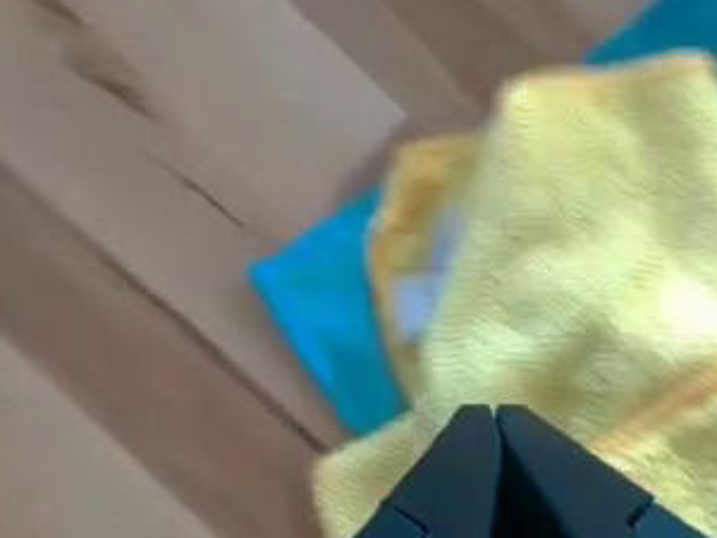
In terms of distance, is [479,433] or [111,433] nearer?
[479,433]

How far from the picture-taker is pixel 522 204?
194mm

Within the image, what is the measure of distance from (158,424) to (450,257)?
103 mm

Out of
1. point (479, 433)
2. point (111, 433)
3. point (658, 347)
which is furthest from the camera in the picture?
point (111, 433)

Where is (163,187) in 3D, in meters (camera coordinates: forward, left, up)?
(0.235, 0.057, 0.024)

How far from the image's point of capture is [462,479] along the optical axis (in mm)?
79

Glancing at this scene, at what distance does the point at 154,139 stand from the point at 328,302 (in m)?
0.070

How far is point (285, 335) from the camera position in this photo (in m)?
0.232

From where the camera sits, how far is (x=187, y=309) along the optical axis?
0.236 m

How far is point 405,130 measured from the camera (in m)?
0.223

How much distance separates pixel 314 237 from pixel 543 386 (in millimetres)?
79

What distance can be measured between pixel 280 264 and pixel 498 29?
0.296ft

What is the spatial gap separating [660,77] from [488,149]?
47 millimetres

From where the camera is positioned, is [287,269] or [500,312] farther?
[287,269]

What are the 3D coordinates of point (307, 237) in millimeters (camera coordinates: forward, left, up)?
(226, 14, 9)

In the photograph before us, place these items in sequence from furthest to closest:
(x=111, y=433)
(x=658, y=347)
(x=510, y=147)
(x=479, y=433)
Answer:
1. (x=111, y=433)
2. (x=510, y=147)
3. (x=658, y=347)
4. (x=479, y=433)

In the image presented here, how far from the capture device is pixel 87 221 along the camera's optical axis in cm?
23.9

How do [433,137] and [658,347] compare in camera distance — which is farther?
[433,137]

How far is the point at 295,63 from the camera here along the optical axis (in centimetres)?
22.7

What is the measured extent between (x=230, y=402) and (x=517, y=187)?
107mm

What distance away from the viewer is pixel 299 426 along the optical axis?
0.233 m

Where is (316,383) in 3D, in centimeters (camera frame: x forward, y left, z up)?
(23.0, 1.2, -3.4)

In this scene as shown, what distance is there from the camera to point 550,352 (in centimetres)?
18.5
